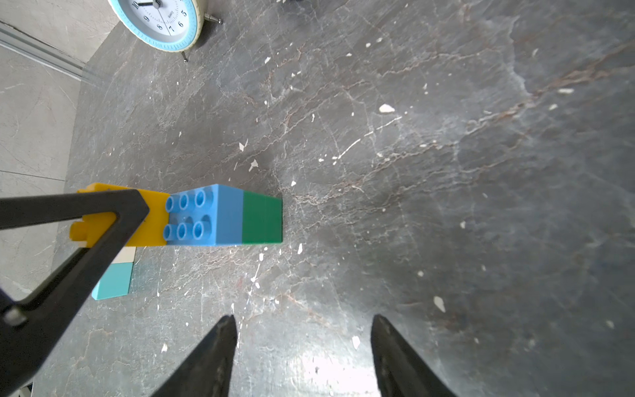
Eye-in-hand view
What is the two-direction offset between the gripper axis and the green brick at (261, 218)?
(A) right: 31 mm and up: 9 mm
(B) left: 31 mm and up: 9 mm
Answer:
(B) left: 31 mm and up: 9 mm
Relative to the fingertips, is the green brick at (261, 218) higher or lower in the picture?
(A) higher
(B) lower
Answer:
(A) higher
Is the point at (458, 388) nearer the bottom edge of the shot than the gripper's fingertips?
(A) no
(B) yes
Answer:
(B) yes
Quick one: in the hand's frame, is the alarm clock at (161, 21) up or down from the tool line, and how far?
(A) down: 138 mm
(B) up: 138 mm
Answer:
(B) up: 138 mm
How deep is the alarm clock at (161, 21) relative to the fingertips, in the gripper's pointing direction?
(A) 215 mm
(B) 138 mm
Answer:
(A) 215 mm
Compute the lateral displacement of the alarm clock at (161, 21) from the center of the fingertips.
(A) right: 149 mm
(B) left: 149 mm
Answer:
(B) left: 149 mm
